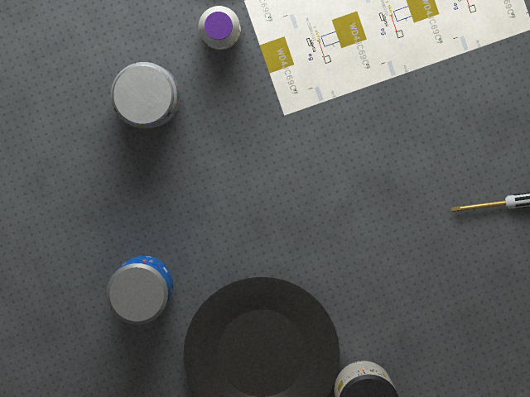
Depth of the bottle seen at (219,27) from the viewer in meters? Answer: Roughly 2.00 m
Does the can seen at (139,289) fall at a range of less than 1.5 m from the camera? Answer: No
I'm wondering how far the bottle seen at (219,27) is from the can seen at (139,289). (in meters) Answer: Roughly 0.29 m
